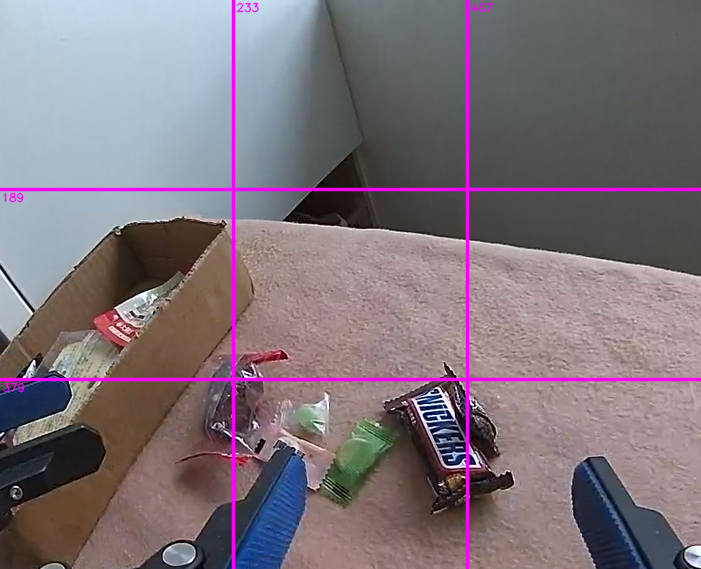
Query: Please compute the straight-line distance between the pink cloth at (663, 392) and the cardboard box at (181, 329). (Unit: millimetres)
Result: 290 mm
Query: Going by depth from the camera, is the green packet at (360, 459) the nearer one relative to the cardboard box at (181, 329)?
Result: Yep
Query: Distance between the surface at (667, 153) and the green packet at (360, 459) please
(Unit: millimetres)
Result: 642 mm
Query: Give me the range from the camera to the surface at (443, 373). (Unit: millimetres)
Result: 257 mm
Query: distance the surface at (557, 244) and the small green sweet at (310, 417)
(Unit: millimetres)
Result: 682 mm
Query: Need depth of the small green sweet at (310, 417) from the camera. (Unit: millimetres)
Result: 250 mm
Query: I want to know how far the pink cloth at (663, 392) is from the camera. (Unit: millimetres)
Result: 202 mm
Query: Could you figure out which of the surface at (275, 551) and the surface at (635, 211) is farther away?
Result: The surface at (635, 211)
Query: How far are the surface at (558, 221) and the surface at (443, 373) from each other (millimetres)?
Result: 606 mm
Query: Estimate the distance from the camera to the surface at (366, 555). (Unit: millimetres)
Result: 191 mm
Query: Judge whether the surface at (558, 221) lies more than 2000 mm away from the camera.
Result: Nope
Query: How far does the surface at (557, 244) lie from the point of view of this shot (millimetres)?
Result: 789 mm
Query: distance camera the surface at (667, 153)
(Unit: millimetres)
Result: 571 mm
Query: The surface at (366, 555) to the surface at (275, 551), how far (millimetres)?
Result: 125 mm
